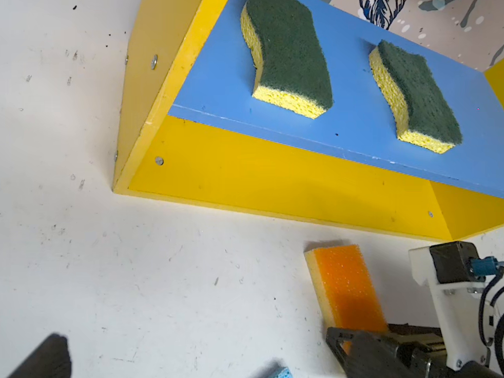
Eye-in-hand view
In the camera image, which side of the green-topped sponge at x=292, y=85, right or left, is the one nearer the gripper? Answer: left
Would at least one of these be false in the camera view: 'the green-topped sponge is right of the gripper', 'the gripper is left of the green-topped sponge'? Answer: no
